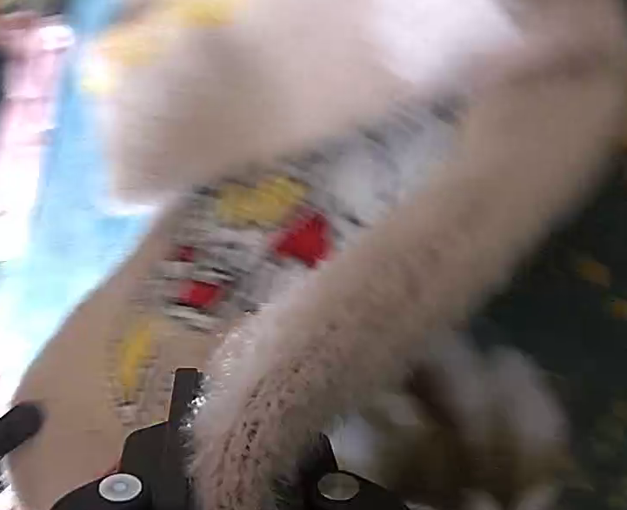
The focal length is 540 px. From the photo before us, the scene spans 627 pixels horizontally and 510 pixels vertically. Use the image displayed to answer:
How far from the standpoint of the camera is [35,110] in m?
0.55

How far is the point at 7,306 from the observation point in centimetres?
64.8

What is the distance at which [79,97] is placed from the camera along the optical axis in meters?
0.51

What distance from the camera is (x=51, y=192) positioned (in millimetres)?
544

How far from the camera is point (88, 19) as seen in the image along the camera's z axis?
0.52 meters

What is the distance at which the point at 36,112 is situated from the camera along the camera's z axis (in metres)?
0.55

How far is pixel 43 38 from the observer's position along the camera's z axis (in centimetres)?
53.3
